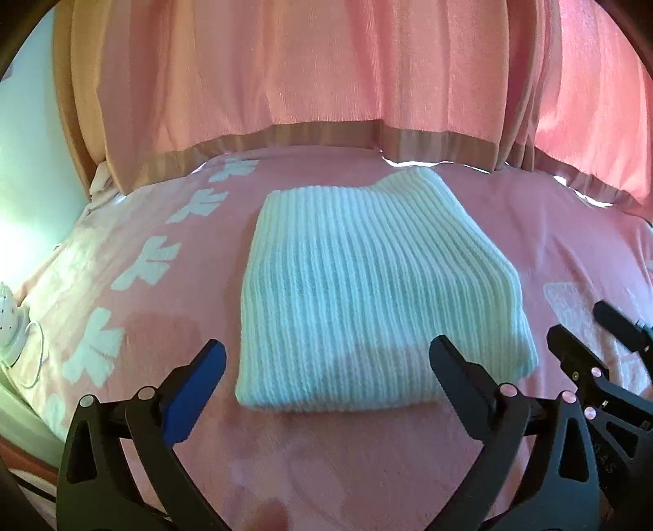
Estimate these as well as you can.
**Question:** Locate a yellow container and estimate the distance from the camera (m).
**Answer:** I can't tell, because I don't see any yellow container.

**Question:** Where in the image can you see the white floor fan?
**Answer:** This photo doesn't show any white floor fan.

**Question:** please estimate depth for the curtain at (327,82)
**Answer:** around 0.394 metres

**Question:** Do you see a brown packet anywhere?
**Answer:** no

